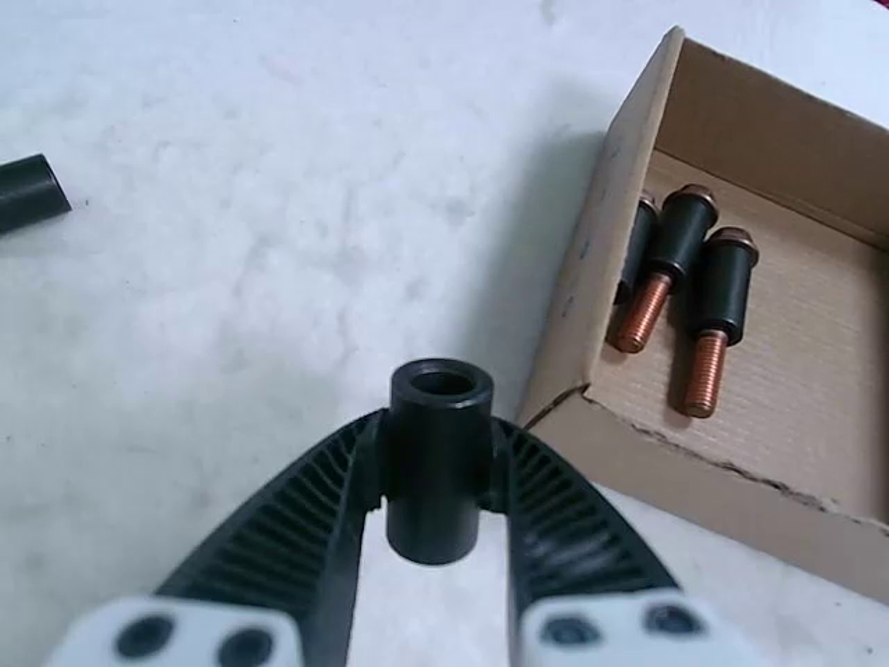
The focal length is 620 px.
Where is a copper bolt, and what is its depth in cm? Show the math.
Location: (636, 327)
Opposite edges: (624, 352), (664, 274)
Span in the image = sqrt((664 - 624)**2 + (352 - 274)**2) = 88 px
Physical span ~ 3.1 cm
Distance = focal length * physical span / span in the image = 620 * 3.1 / 88 = 21.8 cm
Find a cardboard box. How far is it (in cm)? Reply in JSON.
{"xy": [699, 97], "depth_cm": 23.3}
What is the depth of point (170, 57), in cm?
22.9
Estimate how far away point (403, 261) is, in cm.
21.2
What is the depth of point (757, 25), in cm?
32.1
